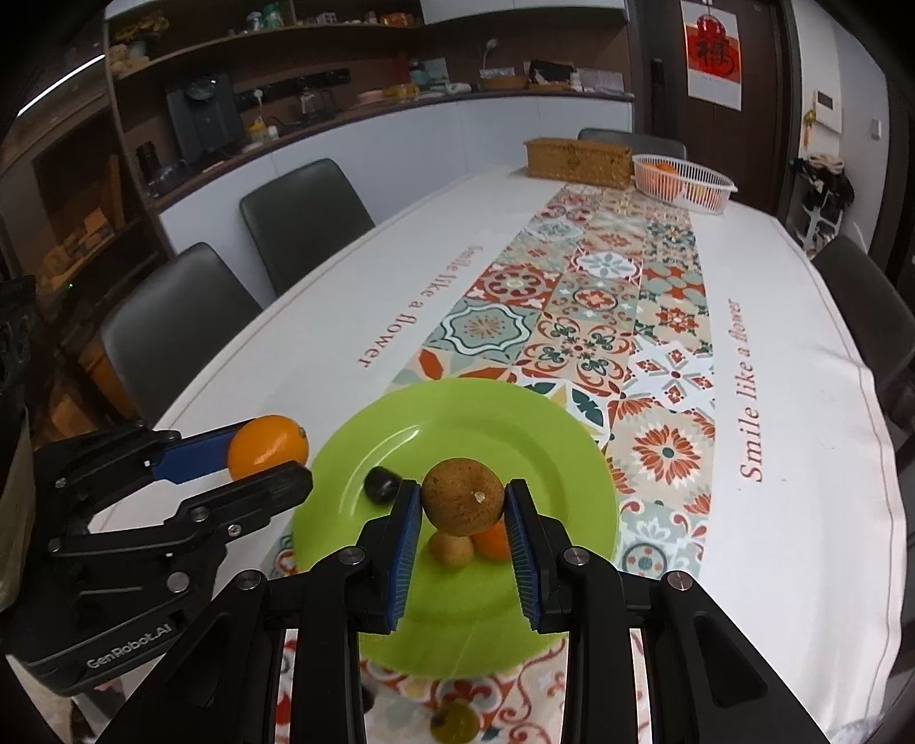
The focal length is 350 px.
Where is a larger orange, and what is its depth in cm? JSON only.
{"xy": [265, 443], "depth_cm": 12.4}
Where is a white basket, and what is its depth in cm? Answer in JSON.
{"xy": [697, 187], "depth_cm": 53.8}
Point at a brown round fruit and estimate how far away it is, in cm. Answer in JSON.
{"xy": [462, 494], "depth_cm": 10.5}
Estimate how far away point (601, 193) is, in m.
0.642
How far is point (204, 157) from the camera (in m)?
0.763
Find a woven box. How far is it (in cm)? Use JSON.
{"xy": [579, 161], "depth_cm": 66.2}
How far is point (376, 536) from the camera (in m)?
0.089
